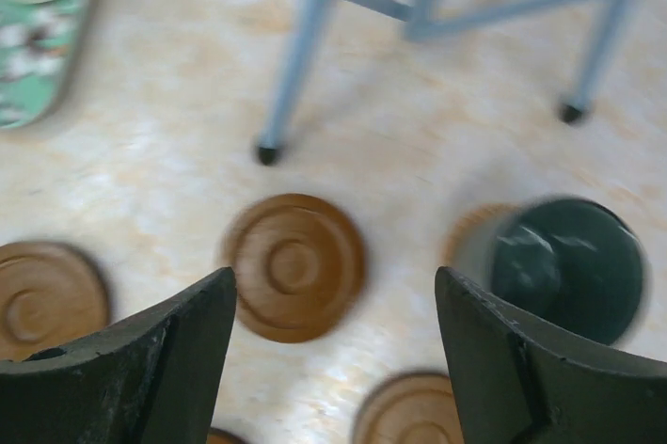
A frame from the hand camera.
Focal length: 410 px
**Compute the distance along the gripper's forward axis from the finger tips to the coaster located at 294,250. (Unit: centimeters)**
10

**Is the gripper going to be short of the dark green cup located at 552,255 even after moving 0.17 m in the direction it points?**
nope

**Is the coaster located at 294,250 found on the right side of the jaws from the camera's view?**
nope

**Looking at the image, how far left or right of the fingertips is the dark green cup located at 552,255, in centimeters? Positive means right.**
16

